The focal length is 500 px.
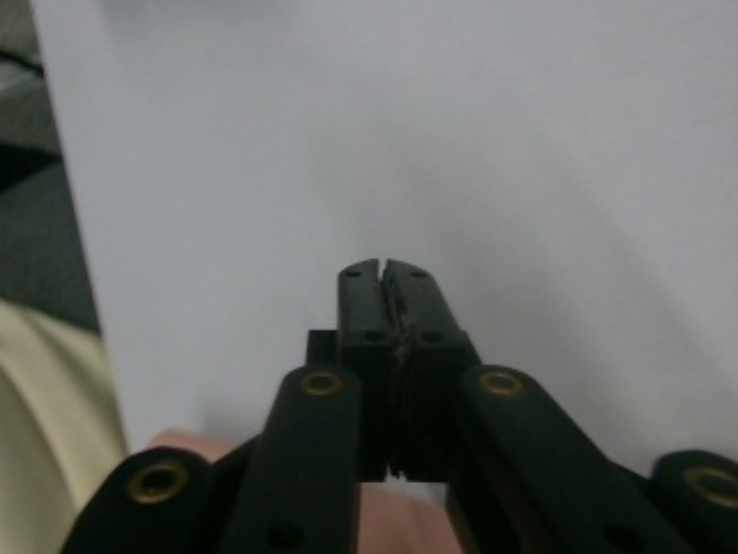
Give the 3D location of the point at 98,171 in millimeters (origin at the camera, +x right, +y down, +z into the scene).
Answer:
(-94, -37, 167)

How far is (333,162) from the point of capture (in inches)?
6.54

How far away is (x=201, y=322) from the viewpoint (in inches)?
5.68

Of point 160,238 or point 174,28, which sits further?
point 174,28

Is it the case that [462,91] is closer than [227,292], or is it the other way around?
[227,292]

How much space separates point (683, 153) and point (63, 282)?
23.9cm

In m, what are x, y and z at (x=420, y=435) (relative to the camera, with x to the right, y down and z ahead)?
(0.008, 0.024, 0.078)

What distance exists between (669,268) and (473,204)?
2.27 inches

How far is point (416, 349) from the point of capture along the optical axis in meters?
0.076

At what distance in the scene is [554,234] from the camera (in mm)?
154

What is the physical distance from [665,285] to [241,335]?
0.121 m

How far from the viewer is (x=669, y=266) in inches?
5.86

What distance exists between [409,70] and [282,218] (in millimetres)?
74

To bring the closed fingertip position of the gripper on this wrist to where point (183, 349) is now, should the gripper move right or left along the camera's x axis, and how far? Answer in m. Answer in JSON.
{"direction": "left", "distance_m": 0.054}

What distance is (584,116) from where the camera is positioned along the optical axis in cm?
17.2

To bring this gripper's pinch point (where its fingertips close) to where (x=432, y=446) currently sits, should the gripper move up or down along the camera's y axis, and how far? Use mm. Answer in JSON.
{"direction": "down", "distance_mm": 20}

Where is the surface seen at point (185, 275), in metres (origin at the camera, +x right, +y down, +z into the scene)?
(-0.057, 0.000, 0.151)

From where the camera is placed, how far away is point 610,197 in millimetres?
159

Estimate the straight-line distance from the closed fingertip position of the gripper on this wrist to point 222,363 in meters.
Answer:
0.053

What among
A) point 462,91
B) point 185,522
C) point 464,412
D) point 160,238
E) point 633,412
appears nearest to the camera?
point 185,522

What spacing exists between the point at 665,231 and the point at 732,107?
0.183 feet

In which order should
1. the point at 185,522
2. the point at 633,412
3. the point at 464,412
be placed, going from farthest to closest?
the point at 633,412, the point at 464,412, the point at 185,522

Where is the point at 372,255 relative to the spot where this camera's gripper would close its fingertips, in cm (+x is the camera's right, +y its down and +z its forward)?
(0.1, -1.3, 4.0)

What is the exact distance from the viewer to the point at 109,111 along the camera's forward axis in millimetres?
179

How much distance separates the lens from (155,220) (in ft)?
0.521

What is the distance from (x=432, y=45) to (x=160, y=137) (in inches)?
4.13

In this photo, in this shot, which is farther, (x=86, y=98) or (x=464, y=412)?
(x=86, y=98)
